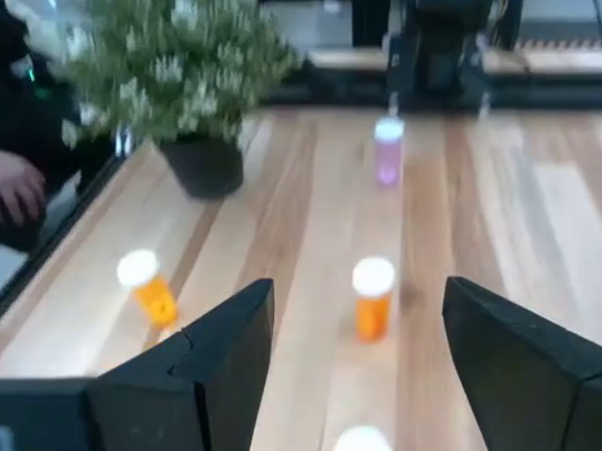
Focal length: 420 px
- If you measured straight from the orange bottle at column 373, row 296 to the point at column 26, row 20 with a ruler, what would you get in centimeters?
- 66.2 centimetres
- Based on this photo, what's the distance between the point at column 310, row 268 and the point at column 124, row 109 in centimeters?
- 18.9 centimetres
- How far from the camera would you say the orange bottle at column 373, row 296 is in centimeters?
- 26.4 centimetres
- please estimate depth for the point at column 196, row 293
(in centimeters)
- 35.2 centimetres
